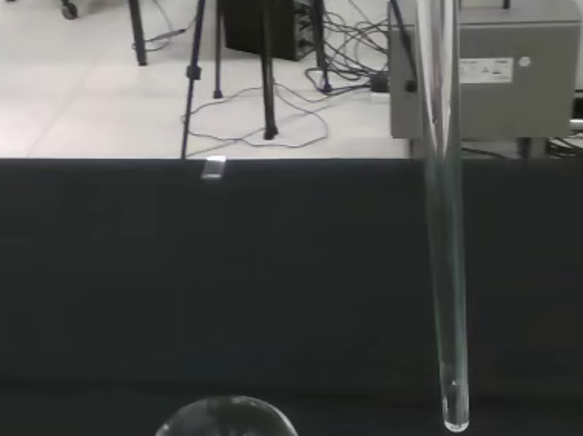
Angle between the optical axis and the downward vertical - 60 degrees
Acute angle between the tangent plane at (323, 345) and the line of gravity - 90 degrees
